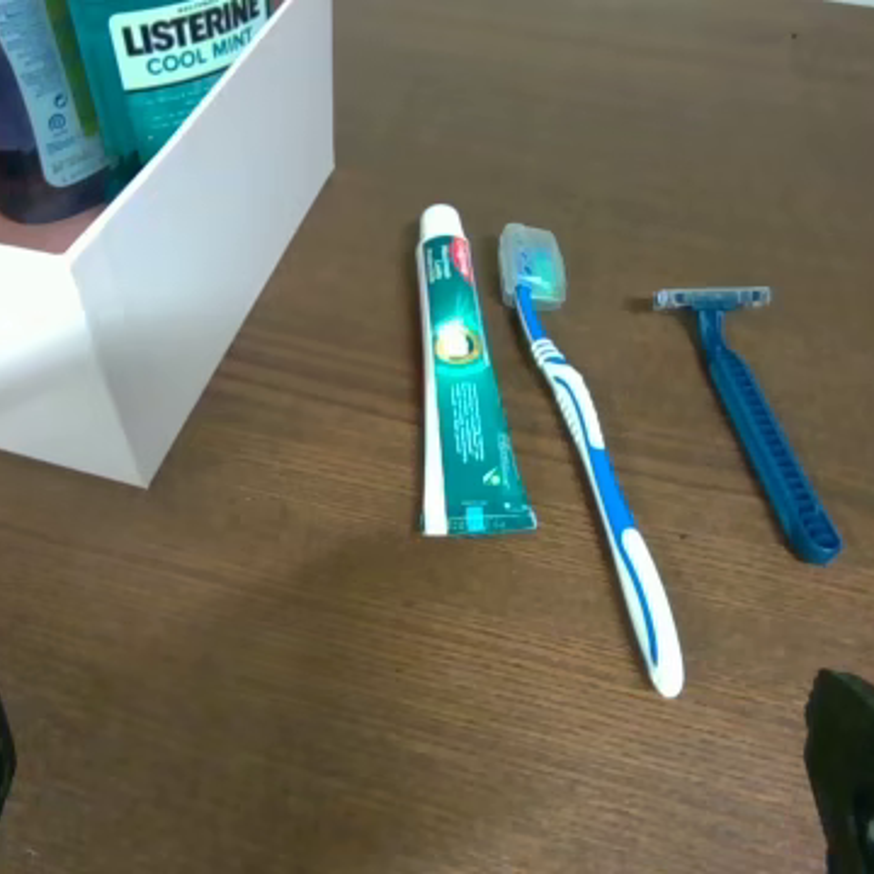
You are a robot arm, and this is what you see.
Input: Should the TCP slide left or right to align with the bottle near x=20, y=81?
Output: left
Input: How far in the gripper's pointing direction does the bottle near x=20, y=81 lie beyond the fingertips? [mm]
Output: 232 mm
Input: Camera frame question: should the TCP go up or down to point at the bottle near x=20, y=81?
Output: up
